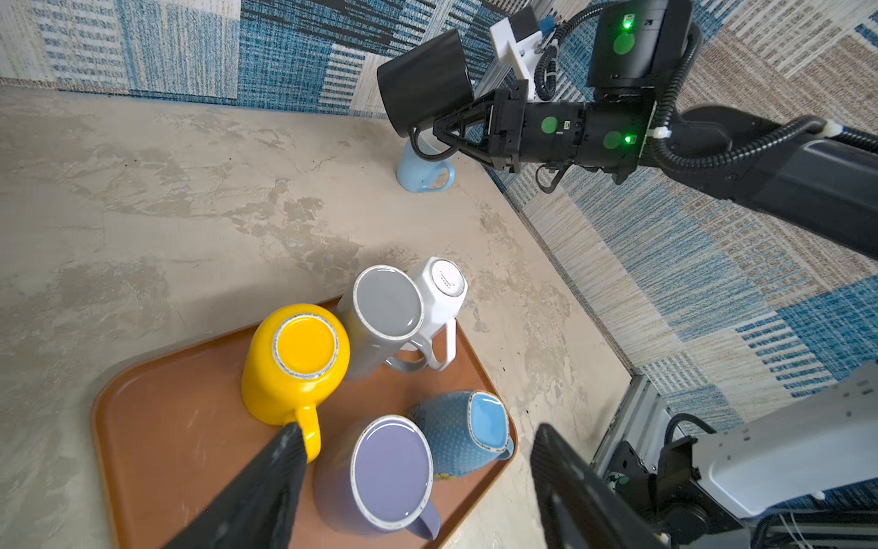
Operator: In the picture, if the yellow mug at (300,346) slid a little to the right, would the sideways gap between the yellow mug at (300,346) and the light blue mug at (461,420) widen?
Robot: No
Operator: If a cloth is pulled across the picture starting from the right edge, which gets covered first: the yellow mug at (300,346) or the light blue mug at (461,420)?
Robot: The light blue mug
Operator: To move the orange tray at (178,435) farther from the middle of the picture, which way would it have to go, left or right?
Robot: Left
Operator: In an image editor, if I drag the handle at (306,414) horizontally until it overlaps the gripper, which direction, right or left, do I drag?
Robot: Right
